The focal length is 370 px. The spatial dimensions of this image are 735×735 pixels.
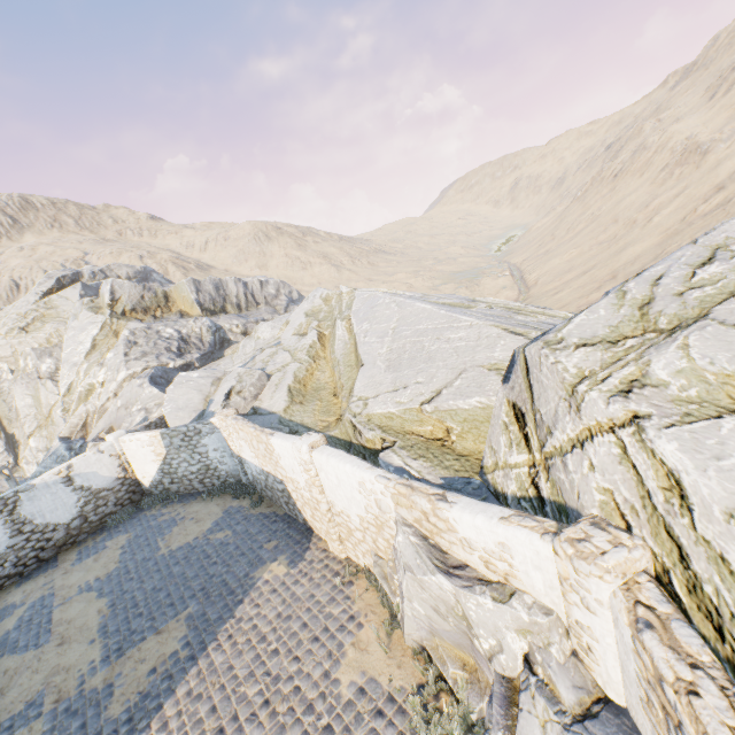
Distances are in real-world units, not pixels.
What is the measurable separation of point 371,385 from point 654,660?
9.38 meters

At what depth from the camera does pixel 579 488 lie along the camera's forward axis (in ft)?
16.8

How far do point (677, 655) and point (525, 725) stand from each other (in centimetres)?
209

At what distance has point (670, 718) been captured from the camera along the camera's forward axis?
297 centimetres

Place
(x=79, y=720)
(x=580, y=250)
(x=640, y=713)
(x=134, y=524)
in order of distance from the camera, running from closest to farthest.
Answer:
(x=640, y=713)
(x=79, y=720)
(x=134, y=524)
(x=580, y=250)

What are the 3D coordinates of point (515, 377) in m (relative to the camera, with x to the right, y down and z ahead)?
(2.85, 0.19, 7.09)

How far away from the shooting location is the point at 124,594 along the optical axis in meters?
10.5

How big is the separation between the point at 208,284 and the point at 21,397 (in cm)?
1884

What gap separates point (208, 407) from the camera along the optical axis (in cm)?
1650

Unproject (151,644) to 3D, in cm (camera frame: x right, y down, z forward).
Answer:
(-502, 643, 852)

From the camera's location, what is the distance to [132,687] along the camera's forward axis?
25.0ft

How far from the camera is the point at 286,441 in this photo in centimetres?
984

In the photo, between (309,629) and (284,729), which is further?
(309,629)

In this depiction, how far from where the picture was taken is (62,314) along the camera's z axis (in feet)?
120

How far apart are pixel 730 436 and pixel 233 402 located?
15.2 meters

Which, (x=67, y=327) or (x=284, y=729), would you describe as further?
(x=67, y=327)

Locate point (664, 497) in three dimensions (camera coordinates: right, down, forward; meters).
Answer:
(3.30, 1.45, 4.09)

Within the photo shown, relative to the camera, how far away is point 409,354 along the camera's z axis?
1201 centimetres

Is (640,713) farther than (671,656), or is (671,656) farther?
(640,713)

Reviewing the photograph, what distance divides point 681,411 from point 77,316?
137 feet

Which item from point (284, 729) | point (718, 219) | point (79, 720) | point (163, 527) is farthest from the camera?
point (718, 219)

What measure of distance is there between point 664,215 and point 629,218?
250 inches

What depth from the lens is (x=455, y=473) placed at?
25.9ft
